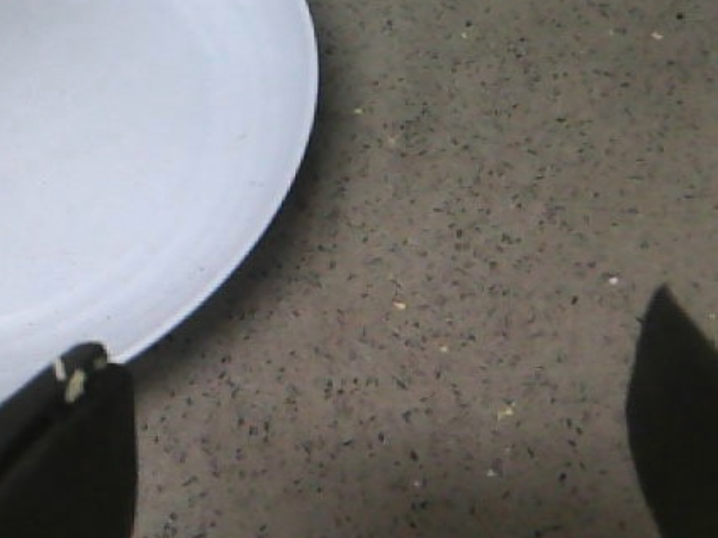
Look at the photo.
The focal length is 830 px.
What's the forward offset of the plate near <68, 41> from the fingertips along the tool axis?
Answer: 19.9 centimeters.
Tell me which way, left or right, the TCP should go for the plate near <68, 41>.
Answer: Left.
